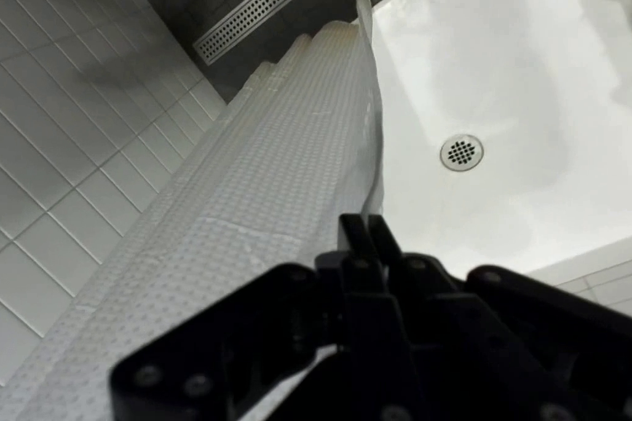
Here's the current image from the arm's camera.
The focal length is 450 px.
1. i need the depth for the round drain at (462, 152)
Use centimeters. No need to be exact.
It's 128 centimeters away.
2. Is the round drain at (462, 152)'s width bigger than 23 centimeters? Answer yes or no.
no
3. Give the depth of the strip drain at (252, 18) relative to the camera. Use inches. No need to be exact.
I'd estimate 47 inches.
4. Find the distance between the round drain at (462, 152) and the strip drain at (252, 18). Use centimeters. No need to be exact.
They're about 69 centimeters apart.
